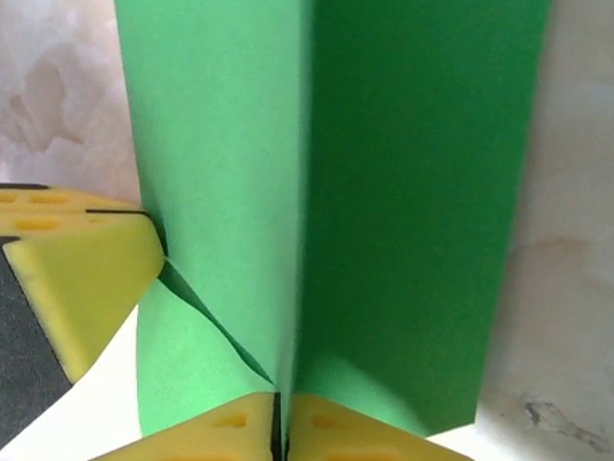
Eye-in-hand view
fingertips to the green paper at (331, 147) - 5.0 cm
